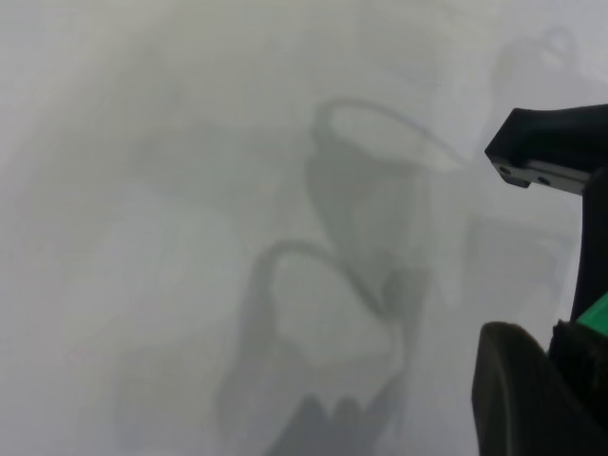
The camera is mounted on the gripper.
Ranking pixel (108, 28) and pixel (219, 285) by depth, the farther comes out as pixel (108, 28).
The camera is separated from pixel (461, 261) by 25.8 cm.
Pixel (219, 285) and pixel (470, 83) sit about 19.1 cm from each other.
From the viewpoint of this photo, pixel (566, 442) is 8.4 cm away.
